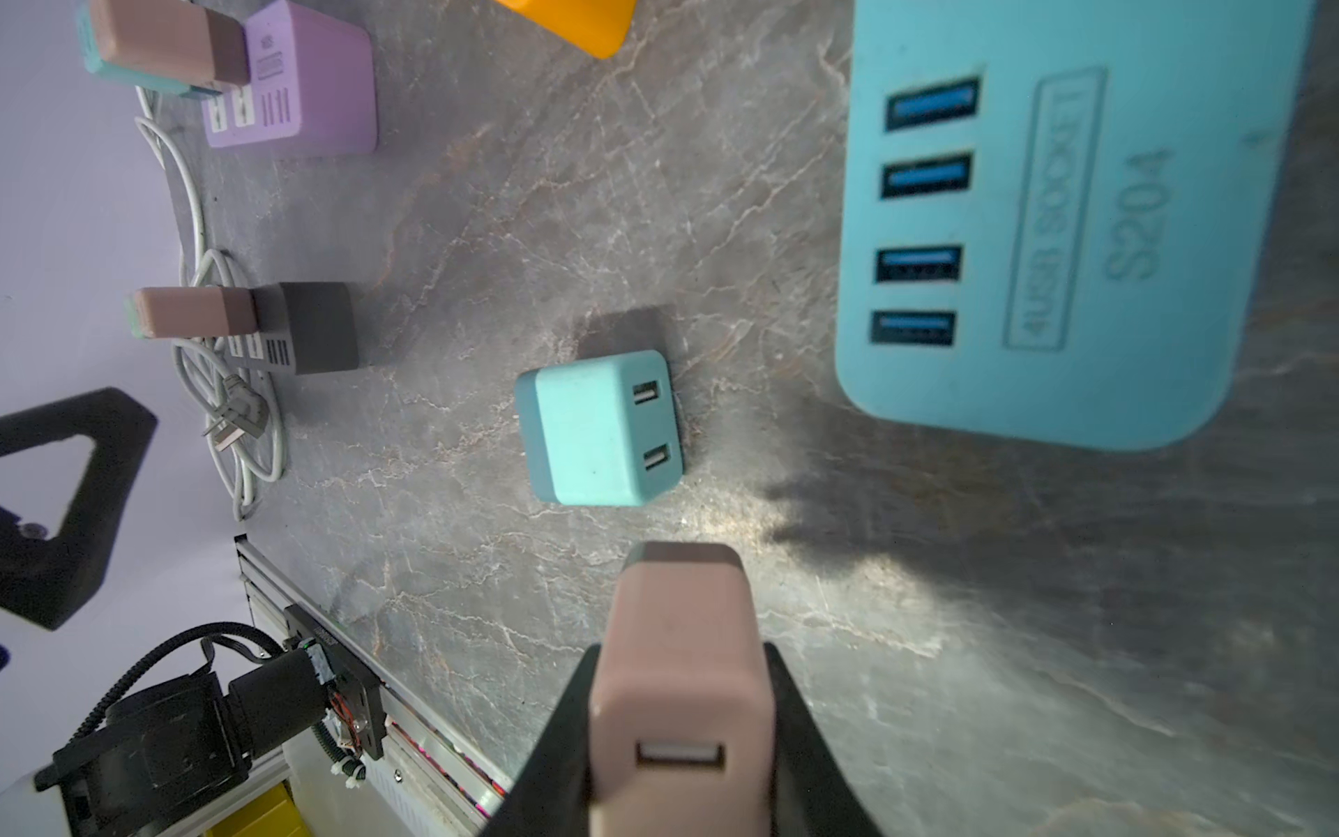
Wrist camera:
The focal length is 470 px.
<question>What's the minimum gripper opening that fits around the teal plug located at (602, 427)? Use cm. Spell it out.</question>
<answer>five centimetres</answer>
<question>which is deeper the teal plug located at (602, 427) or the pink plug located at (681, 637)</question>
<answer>the teal plug</answer>
